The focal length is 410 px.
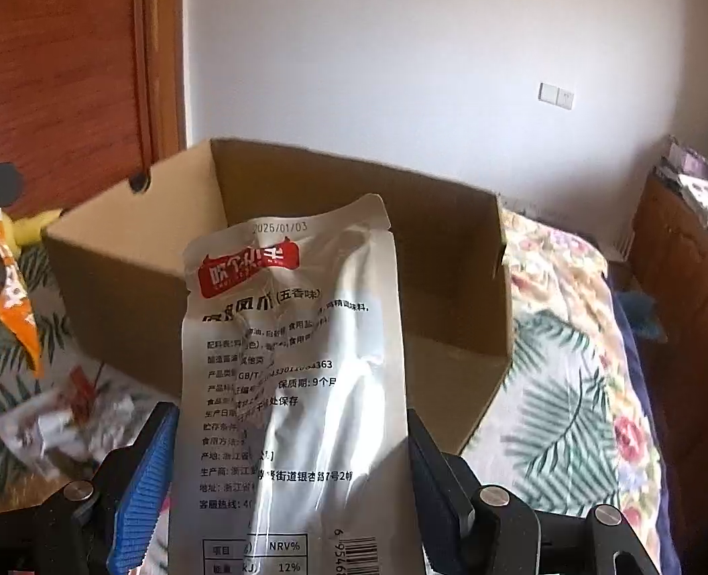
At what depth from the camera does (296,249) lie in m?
0.137

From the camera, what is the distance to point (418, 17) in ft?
5.312

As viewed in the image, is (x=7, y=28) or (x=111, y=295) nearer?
(x=111, y=295)

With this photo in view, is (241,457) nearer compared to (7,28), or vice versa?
(241,457)

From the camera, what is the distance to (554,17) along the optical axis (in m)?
1.439

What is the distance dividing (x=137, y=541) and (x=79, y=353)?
0.301m

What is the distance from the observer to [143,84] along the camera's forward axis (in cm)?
108.1

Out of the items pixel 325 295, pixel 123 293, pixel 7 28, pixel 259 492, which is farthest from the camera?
pixel 7 28

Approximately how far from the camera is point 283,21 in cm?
175.8

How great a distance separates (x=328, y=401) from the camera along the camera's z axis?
9.7 cm

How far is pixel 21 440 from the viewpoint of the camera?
205mm

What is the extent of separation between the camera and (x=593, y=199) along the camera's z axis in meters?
1.843

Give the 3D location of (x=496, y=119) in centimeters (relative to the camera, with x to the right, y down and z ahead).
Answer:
(71.1, -80.1, 180.0)

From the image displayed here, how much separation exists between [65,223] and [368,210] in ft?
0.778

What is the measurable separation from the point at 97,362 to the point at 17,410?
83 millimetres

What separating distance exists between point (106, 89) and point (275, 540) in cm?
127.6

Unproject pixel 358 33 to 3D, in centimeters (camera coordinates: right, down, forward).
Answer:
(6.8, -122.4, 172.7)
